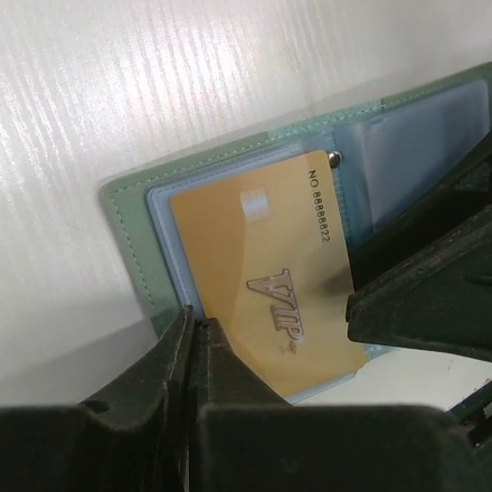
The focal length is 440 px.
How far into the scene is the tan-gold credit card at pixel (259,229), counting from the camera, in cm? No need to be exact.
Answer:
The depth is 15cm.
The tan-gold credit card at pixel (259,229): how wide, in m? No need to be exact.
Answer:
It's about 0.06m across.
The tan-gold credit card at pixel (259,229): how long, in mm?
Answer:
It's 85mm long.
